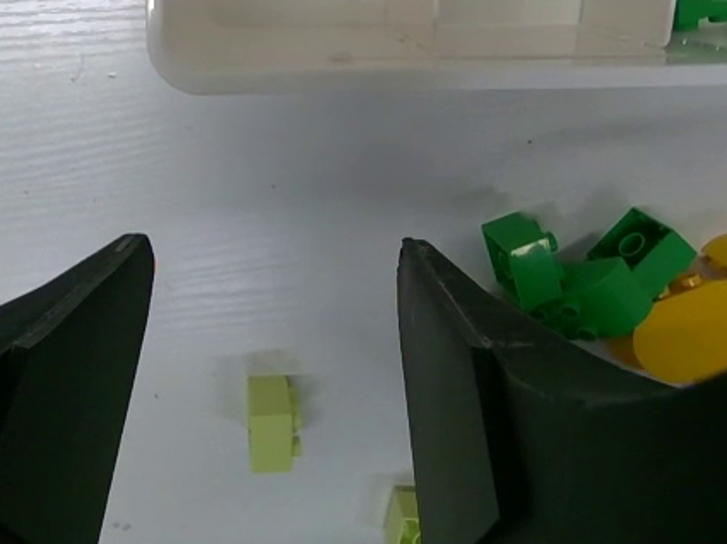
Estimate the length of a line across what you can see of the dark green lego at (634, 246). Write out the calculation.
Real span ~ 3.4 cm
Opposite edges: (611, 231), (676, 275)
Apparent span = sqrt((676 - 611)**2 + (275 - 231)**2) = 78 px
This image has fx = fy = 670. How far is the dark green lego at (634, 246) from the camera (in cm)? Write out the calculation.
Distance = focal length * real span / apparent span = 670 * 3.4 / 78 = 29.2 cm
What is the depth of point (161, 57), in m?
0.192
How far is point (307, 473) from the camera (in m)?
0.350
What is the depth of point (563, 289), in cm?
30.2
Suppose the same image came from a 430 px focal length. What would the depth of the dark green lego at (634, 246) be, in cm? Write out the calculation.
Distance = focal length * real span / apparent span = 430 * 3.4 / 78 = 18.7 cm
